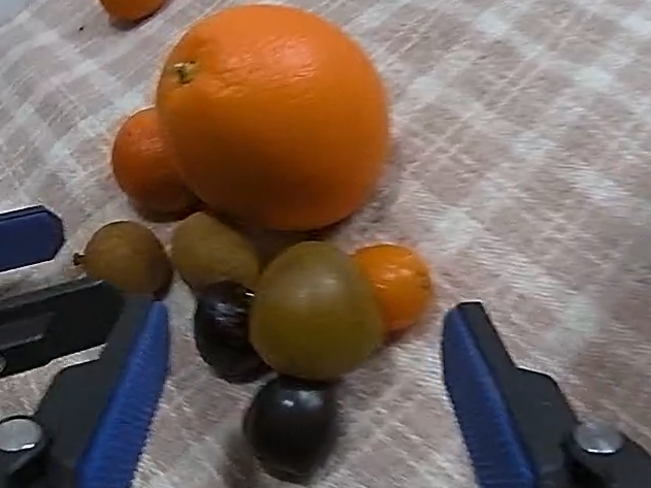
(1) Which would hide a smaller part of the camera image when carried close to the lens, the greenish-brown fruit at x=315, y=318 or the large orange at x=269, y=99?
Solution: The greenish-brown fruit.
(2) If your backpack had only a little room left, which would be harder to squeeze in: the large orange at x=269, y=99 or the greenish-brown fruit at x=315, y=318?
Solution: The large orange.
